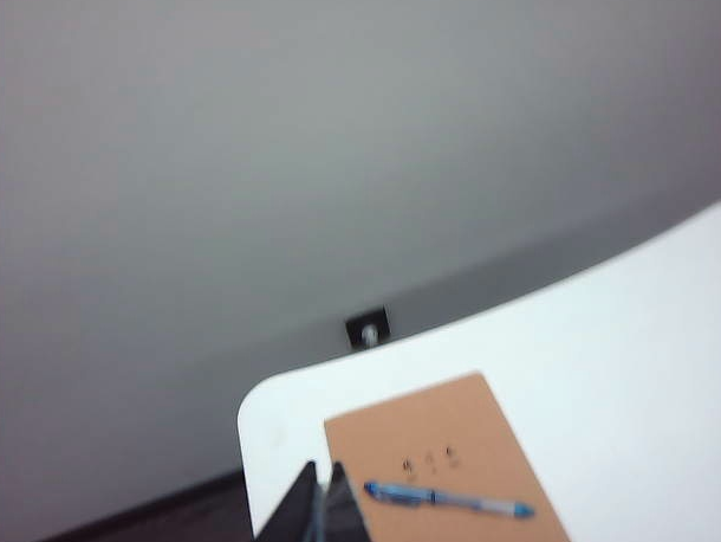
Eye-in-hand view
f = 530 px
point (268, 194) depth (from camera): 84 cm
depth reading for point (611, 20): 82 cm
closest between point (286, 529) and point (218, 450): Point (286, 529)
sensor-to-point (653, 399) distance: 52 cm
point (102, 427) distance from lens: 107 cm
